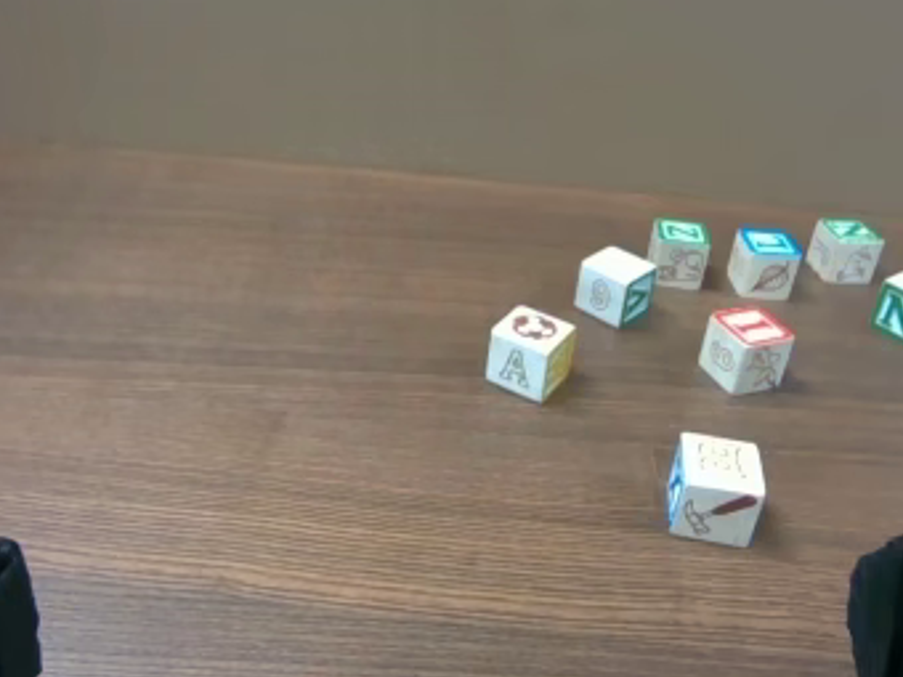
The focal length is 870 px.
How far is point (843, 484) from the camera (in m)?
0.373
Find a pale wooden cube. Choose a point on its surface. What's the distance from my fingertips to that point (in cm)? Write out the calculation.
Where the fingertips would meet: pixel (453, 583), depth ≈ 9.5 cm
Pale wooden cube: pixel (713, 492), depth ≈ 32.4 cm
Forward = object depth − fingertip depth = 32.4 − 9.5 = 22.9 cm
Right of the fingertips ≈ 9.6 cm
Down from the fingertips ≈ 4.7 cm
Straight-line distance = √(forward² + right² + down²) = √(22.9² + 9.6² + 4.7²) = 25.3 cm
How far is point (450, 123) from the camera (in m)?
0.620
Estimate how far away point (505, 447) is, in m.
0.377
